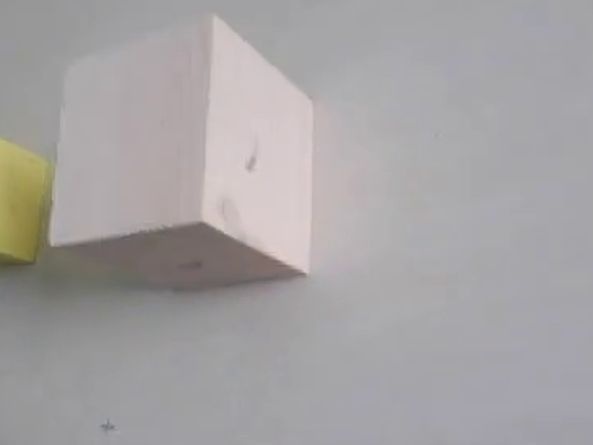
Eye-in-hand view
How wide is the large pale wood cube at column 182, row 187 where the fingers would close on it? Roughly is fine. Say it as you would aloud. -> One hundred nine millimetres
